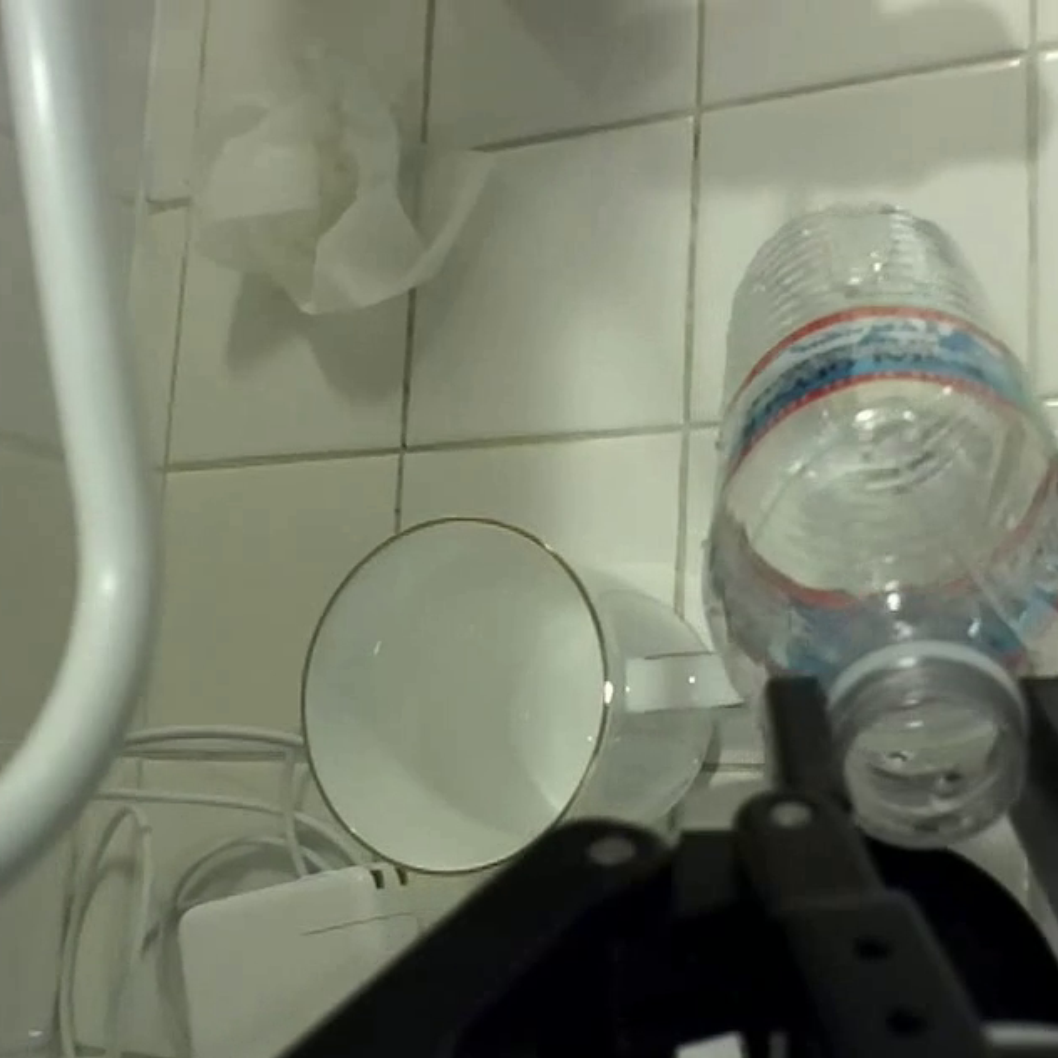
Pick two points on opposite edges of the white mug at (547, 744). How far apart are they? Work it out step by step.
True size ~ 10.8 cm
Edge pixels: (322, 621), (669, 811)
Size in the image = sqrt((669 - 322)**2 + (811 - 621)**2) = 396 px
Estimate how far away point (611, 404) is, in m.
0.410
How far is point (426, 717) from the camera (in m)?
0.350
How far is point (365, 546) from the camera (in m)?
0.435
